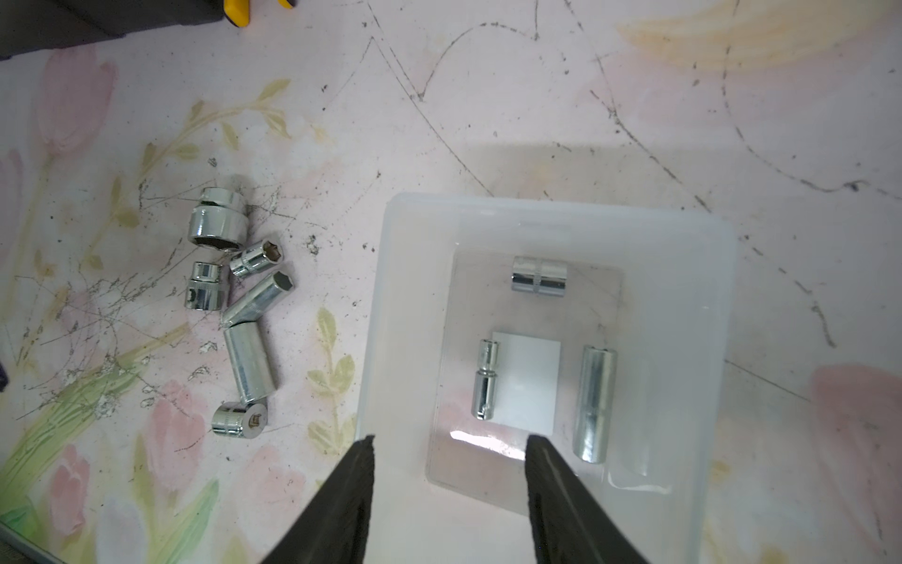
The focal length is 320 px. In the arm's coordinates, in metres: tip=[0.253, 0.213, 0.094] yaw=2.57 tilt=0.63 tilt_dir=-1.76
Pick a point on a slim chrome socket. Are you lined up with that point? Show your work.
Slim chrome socket: at (484, 388)
Where the gripper would land if lowered vertically: (487, 393)
Error right in the image ≈ -0.002 m
Error up in the image ≈ 0.003 m
Image right, in the arm's axes = (cos(yaw), sin(yaw)) = (cos(2.57), sin(2.57)) = (-0.841, 0.541)
Image up, in the arm's axes = (-sin(yaw), cos(yaw)) = (-0.541, -0.841)
Move = error right × image right + error up × image up = -0.002 × (-0.841, 0.541) + 0.003 × (-0.541, -0.841) = (0.000, -0.004) m
New position = tip + move = (0.253, 0.213) + (0.000, -0.004) = (0.253, 0.209) m
Length of the move = √(0.000² + (-0.004)²) = 0.004 m
Lined up (within 0.02 m)? 0.004 < 0.02, so yes
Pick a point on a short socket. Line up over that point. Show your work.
Short socket: at (261, 255)
Where the gripper would land if lowered vertically: (487, 393)
Error right in the image ≈ -0.143 m
Error up in the image ≈ 0.074 m
Image right, in the arm's axes = (cos(yaw), sin(yaw)) = (cos(2.57), sin(2.57)) = (-0.841, 0.541)
Image up, in the arm's axes = (-sin(yaw), cos(yaw)) = (-0.541, -0.841)
Move = error right × image right + error up × image up = -0.143 × (-0.841, 0.541) + 0.074 × (-0.541, -0.841) = (0.080, -0.140) m
New position = tip + move = (0.253, 0.213) + (0.080, -0.140) = (0.333, 0.073) m
Length of the move = √(0.080² + (-0.140)²) = 0.161 m
Lined up before moving (within 0.02 m)? 0.161 ≥ 0.02, so no
